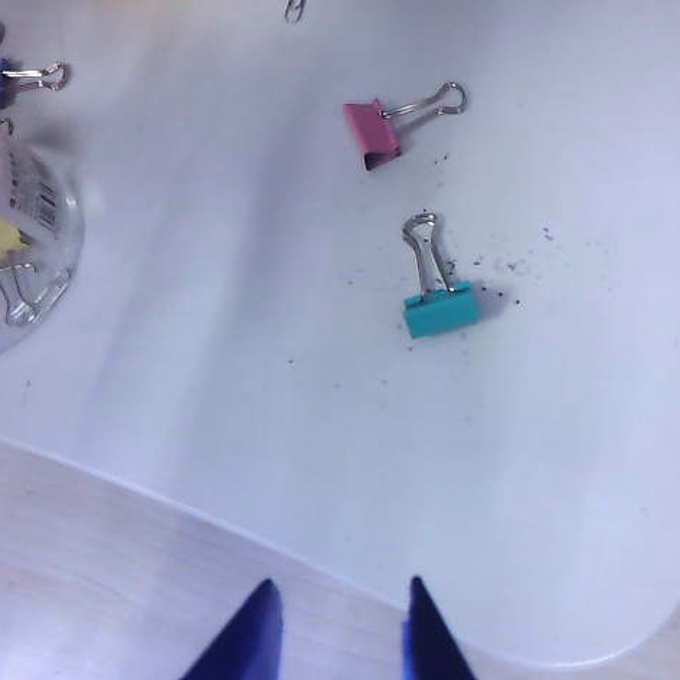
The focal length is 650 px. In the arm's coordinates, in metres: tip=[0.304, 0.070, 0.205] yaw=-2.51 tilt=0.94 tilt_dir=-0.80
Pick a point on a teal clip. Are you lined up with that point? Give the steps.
Teal clip: pixel (444, 309)
Spot straight below the gripper: (460, 589)
Gap right in the picture: about -0.002 m
Gap up in the picture: about 0.092 m
Picture right, in the arm's axes = (cos(yaw), sin(yaw)) = (cos(-2.51), sin(-2.51)) = (-0.807, -0.590)
Picture up, in the arm's axes = (-sin(yaw), cos(yaw)) = (0.590, -0.807)
Move = gap right * picture right + gap up * picture up = -0.002 * (-0.807, -0.590) + 0.092 * (0.590, -0.807) = (0.056, -0.073) m
Target = tip + move = (0.304, 0.070) + (0.056, -0.073) = (0.360, -0.003) m
Distance to move = sqrt(0.056^2 + (-0.073)^2) = 0.092 m
Lined up (within 0.02 m)? 0.092 >= 0.02, so no
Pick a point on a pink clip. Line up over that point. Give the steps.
Pink clip: pixel (369, 121)
Spot straight below the gripper: (460, 589)
Gap right in the picture: about -0.032 m
Gap up in the picture: about 0.173 m
Picture right, in the arm's axes = (cos(yaw), sin(yaw)) = (cos(-2.51), sin(-2.51)) = (-0.807, -0.590)
Picture up, in the arm's axes = (-sin(yaw), cos(yaw)) = (0.590, -0.807)
Move = gap right * picture right + gap up * picture up = -0.032 * (-0.807, -0.590) + 0.173 * (0.590, -0.807) = (0.128, -0.121) m
Target = tip + move = (0.304, 0.070) + (0.128, -0.121) = (0.432, -0.051) m
Distance to move = sqrt(0.128^2 + (-0.121)^2) = 0.176 m
Lined up before moving (within 0.02 m)? 0.176 >= 0.02, so no
